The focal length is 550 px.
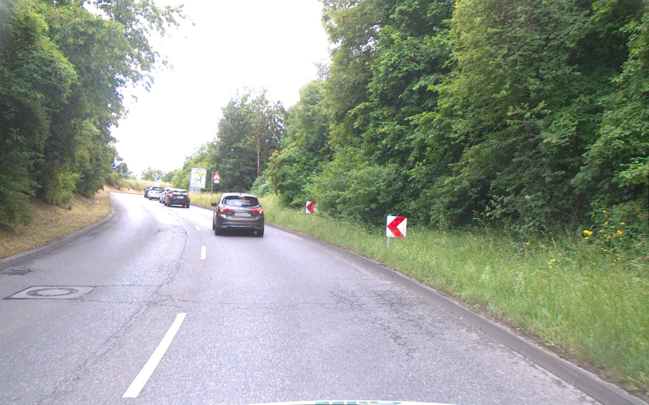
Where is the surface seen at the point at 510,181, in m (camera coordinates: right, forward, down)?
(3.91, 11.78, -0.36)

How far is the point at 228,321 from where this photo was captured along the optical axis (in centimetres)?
675

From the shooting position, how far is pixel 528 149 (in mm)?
11480

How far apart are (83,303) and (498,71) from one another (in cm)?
850

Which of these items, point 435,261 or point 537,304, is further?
point 435,261

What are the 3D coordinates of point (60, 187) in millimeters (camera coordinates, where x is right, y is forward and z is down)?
(-11044, 22403, -453)

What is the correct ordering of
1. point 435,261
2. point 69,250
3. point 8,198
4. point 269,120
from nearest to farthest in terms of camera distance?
1. point 435,261
2. point 69,250
3. point 8,198
4. point 269,120

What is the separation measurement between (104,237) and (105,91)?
221 inches

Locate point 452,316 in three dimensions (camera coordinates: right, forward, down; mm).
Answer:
(1630, 7236, 1480)

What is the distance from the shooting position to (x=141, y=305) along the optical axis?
7669 millimetres

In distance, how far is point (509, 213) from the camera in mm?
13352

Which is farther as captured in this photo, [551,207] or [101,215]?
[101,215]

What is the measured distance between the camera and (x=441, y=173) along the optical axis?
16218mm

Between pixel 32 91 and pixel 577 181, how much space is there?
12027 millimetres

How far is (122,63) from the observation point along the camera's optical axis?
1643 cm

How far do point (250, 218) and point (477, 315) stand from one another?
13.4m

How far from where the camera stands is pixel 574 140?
10.4 m

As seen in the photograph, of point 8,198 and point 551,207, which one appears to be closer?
point 551,207

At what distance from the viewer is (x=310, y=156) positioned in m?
33.3

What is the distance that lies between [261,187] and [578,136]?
150 feet

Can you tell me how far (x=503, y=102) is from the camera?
37.8ft

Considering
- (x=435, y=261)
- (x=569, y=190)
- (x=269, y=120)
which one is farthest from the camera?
(x=269, y=120)

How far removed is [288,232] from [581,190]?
14.6 m
